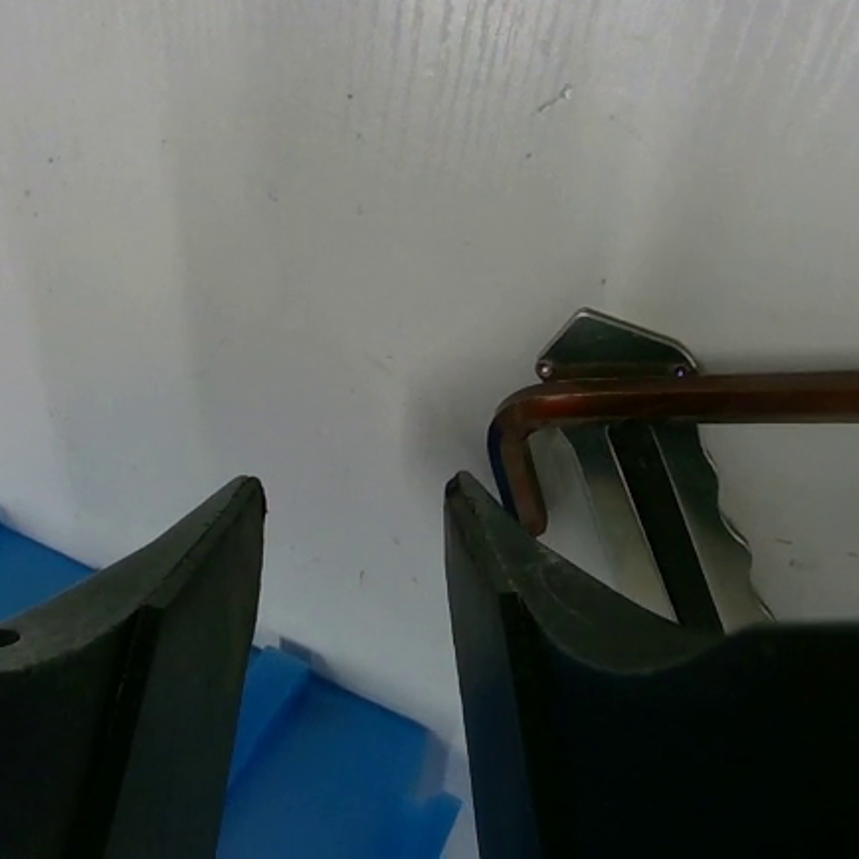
Question: teleop check: sideways distance from claw to the blue tray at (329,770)? I need it in cm.
Answer: About 0.9 centimeters left, I think.

Question: For this image, determine the depth of the blue tray. I need it in cm.
Answer: About 22.0 centimeters from the camera.

